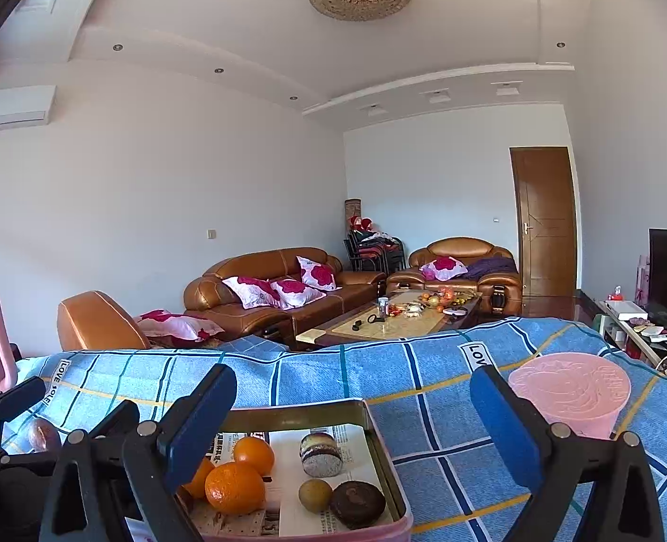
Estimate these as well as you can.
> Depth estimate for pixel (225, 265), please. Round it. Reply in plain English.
2.6 m.
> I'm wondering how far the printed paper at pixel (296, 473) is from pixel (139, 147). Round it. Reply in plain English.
Around 2.7 m, point to point.
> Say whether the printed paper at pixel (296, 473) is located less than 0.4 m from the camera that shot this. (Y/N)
Y.
